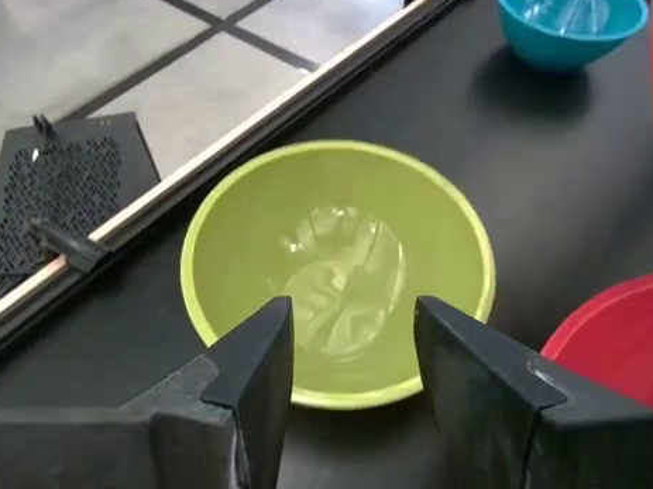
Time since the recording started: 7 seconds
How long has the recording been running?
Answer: 7 seconds
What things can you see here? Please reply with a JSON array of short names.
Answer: ["green bowl", "blue bowl", "red bowl", "black gripper fingers", "dark tabletop", "black perforated panel", "tiled floor"]
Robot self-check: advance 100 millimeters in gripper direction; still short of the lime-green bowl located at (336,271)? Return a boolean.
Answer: True
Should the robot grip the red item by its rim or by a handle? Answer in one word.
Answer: Rim
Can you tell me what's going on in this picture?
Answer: A black two-fingered gripper is poised over a dark surface holding a few colourful bowls, with a tiled floor visible beyond the edge.
